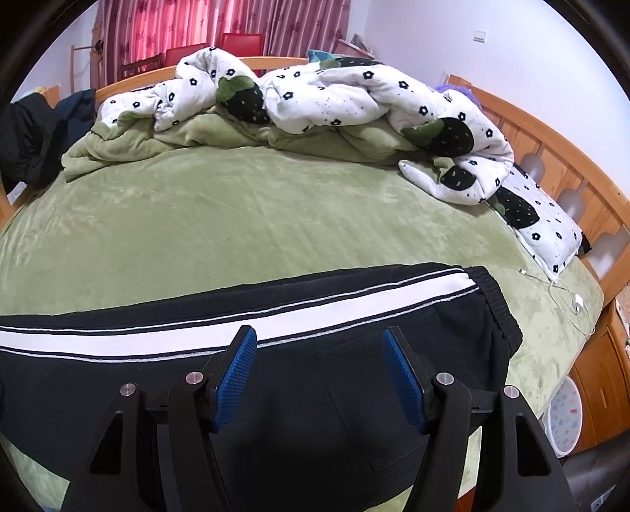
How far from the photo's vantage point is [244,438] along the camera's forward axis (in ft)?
0.590

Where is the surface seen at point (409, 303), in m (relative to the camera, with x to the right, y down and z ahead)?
(0.117, 0.046, 0.297)

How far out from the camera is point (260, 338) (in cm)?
25.2

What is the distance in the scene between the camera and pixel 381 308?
290 millimetres

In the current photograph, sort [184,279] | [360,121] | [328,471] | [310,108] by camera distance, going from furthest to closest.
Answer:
[360,121] > [310,108] > [184,279] > [328,471]

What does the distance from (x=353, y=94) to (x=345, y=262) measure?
1.399 feet

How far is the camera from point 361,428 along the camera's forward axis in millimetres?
201

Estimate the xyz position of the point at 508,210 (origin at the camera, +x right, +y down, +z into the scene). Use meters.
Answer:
(0.604, -0.186, 0.588)

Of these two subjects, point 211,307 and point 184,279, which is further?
point 184,279

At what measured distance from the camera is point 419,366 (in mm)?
83

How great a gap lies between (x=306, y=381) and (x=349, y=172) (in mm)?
505

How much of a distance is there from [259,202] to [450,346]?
0.396 m

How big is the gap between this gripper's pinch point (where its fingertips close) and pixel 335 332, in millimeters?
142

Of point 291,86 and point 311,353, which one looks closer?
point 311,353

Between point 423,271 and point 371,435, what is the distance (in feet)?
0.745

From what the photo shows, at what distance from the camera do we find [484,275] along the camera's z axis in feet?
1.030

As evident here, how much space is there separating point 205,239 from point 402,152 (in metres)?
0.554

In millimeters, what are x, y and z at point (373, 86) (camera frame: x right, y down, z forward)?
(132, -443, 459)

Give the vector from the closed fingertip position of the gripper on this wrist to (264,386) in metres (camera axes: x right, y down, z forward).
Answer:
(-0.056, 0.081, 0.088)

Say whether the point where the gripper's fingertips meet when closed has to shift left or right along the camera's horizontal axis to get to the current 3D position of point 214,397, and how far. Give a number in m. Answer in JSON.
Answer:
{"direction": "left", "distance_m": 0.033}

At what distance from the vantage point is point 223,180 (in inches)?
18.59

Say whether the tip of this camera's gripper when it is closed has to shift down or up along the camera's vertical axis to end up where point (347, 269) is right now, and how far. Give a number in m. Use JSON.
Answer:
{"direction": "up", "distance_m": 0.034}

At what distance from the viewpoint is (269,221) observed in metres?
0.406

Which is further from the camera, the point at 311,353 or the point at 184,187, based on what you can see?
the point at 184,187

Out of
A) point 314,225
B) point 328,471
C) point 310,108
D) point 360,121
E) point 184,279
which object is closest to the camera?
point 328,471

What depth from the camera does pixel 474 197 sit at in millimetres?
521

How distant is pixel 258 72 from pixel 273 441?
3.453ft
